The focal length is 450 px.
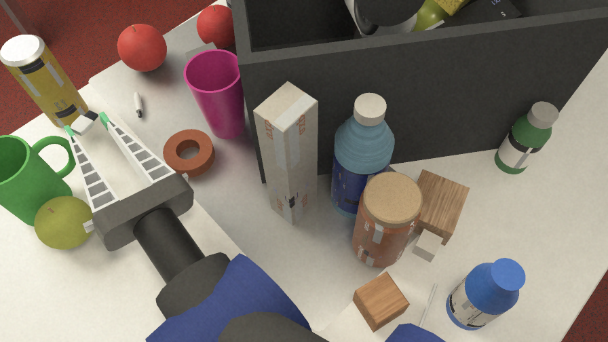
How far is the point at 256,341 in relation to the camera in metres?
0.366

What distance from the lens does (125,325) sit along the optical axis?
50.7 centimetres

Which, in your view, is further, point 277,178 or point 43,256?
point 43,256

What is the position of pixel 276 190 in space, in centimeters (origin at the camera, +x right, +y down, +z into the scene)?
(-3.1, 2.2, 51.2)

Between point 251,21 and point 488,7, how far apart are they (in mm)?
328

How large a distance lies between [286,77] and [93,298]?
1.120ft

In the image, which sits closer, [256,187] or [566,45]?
[566,45]

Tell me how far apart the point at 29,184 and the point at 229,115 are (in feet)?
0.791

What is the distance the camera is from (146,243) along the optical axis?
1.512ft

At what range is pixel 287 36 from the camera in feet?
2.331

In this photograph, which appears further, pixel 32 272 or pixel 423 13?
pixel 423 13

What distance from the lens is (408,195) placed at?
17.28 inches

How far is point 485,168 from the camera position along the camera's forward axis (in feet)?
1.974

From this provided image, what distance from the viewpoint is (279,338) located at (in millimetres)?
361

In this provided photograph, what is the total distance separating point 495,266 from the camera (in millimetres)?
406

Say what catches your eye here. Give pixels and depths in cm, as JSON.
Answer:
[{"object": "cup", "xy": [219, 102], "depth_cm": 55.2}, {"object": "mug", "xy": [31, 176], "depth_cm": 50.7}, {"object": "bottle", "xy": [485, 294], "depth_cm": 41.8}, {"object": "plug", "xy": [138, 104], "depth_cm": 65.6}]

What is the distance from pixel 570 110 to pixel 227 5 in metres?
0.556

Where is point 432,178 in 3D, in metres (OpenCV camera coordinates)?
(0.158, 0.009, 0.552)
